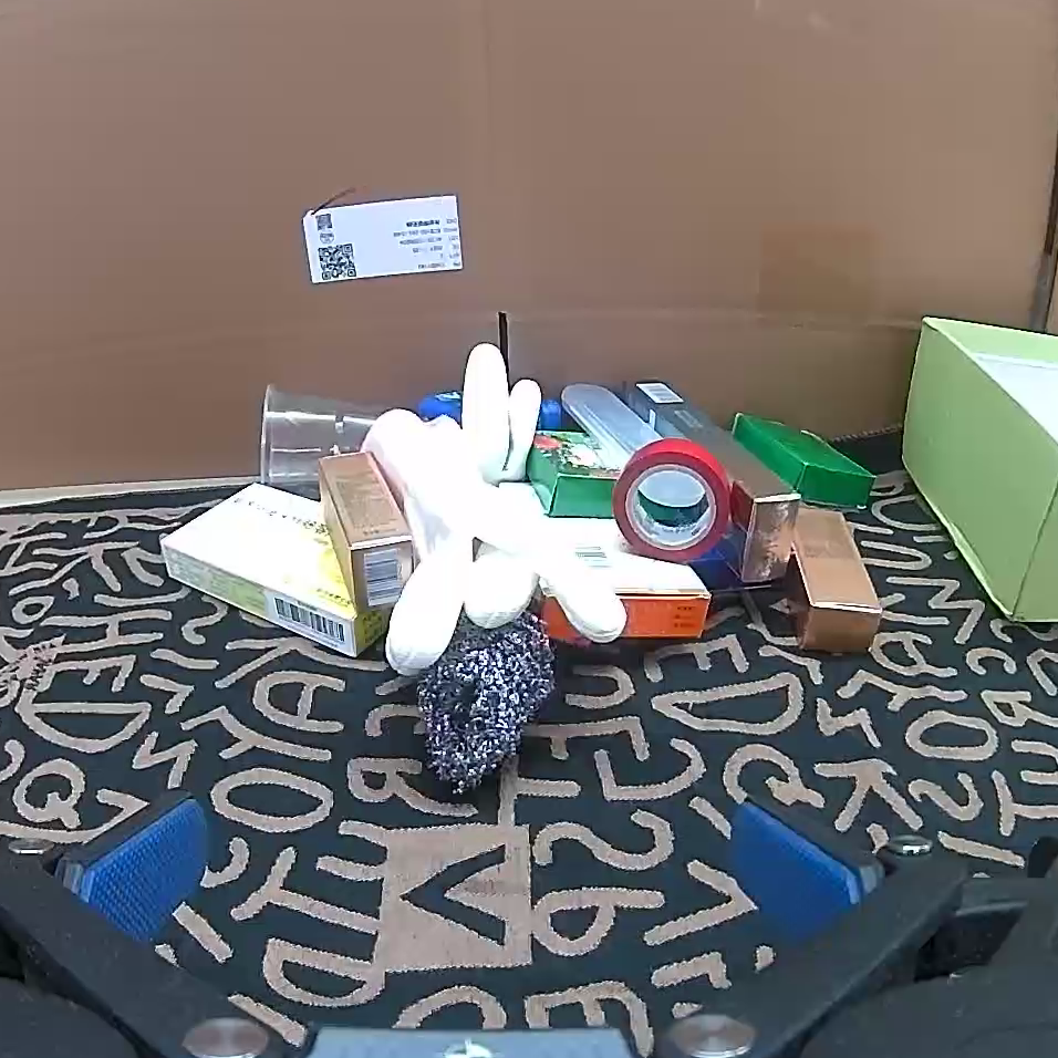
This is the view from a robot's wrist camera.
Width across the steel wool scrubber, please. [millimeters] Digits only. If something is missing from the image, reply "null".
37
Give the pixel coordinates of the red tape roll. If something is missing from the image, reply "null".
<673, 499>
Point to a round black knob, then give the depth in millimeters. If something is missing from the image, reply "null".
null
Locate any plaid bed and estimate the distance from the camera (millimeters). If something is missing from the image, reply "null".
null
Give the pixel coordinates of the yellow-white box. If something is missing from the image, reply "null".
<280, 571>
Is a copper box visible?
yes
